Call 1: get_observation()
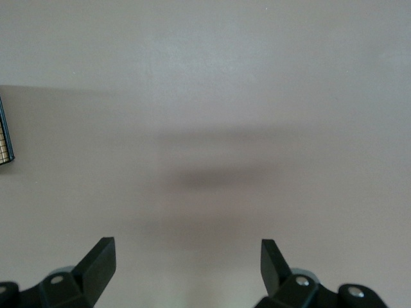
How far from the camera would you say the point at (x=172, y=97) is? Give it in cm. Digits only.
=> 49.8
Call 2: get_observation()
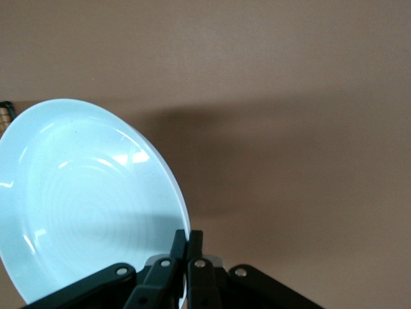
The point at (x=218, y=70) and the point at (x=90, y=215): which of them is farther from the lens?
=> point at (x=218, y=70)
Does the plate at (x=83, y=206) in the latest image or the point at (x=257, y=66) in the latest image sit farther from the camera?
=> point at (x=257, y=66) in the latest image
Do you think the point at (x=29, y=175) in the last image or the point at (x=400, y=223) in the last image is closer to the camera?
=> point at (x=29, y=175) in the last image
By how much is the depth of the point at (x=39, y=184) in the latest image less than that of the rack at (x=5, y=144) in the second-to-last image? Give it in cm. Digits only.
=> 30.5
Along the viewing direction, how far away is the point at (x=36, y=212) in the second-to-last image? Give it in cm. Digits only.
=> 55.6
